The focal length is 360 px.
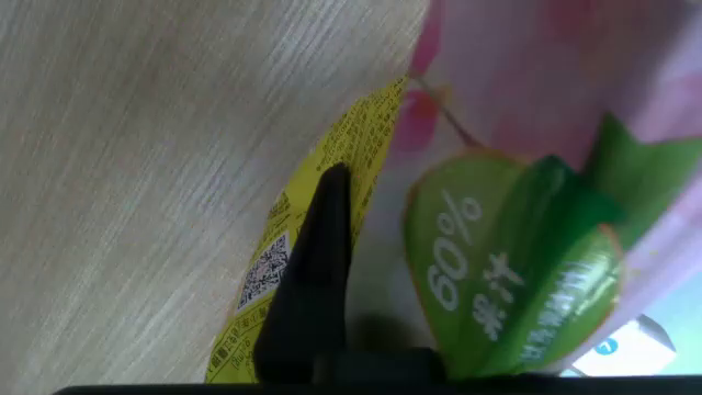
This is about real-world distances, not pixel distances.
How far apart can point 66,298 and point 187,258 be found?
0.316 feet

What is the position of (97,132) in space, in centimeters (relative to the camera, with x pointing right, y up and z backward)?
(-13.6, 3.5, -19.2)

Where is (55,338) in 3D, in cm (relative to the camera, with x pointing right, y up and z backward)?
(-20.0, -9.7, -24.1)

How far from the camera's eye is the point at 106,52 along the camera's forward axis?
0.18 m

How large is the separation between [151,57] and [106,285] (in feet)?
0.47

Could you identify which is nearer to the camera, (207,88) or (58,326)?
(207,88)

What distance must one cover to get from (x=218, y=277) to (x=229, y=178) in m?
0.06

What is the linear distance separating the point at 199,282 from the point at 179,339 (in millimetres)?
47

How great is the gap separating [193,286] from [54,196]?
0.10 m

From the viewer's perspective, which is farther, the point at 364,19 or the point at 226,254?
the point at 226,254

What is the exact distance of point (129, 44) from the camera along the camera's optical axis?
17.5 centimetres

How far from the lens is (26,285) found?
0.23m

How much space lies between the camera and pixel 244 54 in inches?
6.66

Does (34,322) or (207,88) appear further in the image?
(34,322)

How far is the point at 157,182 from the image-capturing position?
196 mm

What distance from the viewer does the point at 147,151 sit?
7.53 inches

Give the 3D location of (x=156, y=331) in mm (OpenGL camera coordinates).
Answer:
(-123, -87, -228)

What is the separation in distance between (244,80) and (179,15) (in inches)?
1.64

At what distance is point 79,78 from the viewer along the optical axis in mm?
184

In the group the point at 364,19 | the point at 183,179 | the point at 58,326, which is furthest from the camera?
the point at 58,326

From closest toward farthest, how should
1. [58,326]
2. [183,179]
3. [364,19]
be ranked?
[364,19]
[183,179]
[58,326]

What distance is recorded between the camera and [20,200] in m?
0.21

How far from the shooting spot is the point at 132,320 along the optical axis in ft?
0.75
